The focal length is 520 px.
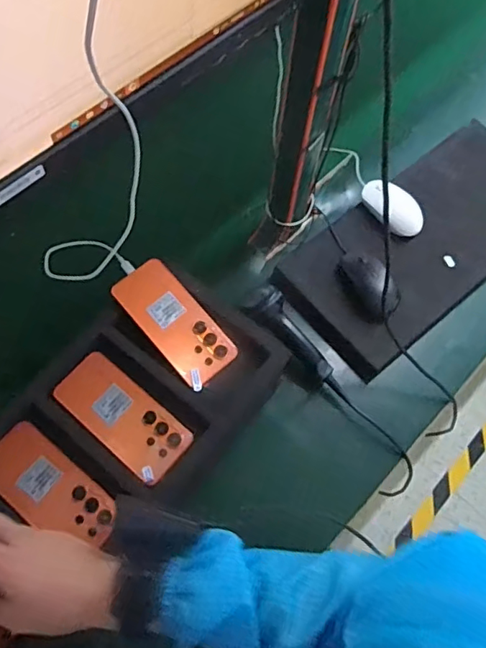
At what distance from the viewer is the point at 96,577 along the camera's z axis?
0.419m

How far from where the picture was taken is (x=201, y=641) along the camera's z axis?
376mm

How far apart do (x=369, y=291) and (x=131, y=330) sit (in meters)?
0.360

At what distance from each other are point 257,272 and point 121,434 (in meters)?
0.345

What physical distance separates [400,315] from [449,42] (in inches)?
23.72

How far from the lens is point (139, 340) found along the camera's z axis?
651mm

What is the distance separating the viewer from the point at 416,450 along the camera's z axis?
1434 mm

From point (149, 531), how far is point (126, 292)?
1.043ft

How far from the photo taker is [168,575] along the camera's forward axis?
401 millimetres

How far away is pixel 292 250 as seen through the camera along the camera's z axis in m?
0.820

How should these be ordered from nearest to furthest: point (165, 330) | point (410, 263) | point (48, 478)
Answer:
point (48, 478) → point (165, 330) → point (410, 263)

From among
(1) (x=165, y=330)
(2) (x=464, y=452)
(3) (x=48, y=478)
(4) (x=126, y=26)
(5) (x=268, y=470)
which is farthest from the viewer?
(2) (x=464, y=452)

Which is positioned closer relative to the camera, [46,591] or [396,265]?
[46,591]

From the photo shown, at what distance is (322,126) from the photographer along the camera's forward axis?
64.9 cm

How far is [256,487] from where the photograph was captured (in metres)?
0.712

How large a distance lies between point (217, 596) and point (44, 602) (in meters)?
0.136

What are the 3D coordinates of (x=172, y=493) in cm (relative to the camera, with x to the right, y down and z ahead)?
(-8.1, 19.2, 59.1)

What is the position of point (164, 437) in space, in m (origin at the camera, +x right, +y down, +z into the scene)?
(-0.093, 0.134, 0.614)

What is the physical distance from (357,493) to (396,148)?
58.4cm

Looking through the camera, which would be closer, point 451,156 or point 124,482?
point 124,482

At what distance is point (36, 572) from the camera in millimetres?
407

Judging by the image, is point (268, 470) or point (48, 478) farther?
point (268, 470)

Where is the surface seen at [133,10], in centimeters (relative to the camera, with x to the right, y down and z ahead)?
(-6.8, -19.4, 31.5)
